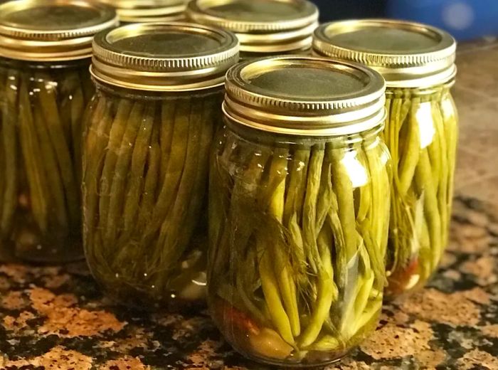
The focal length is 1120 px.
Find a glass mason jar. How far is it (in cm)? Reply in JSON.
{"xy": [299, 210], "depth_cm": 50.3}
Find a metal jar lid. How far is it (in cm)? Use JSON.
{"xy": [304, 97], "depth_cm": 49.2}
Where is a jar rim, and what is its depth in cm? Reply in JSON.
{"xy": [164, 56], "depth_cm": 53.0}
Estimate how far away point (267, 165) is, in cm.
50.3
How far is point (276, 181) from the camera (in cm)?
50.1
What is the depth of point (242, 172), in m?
0.511
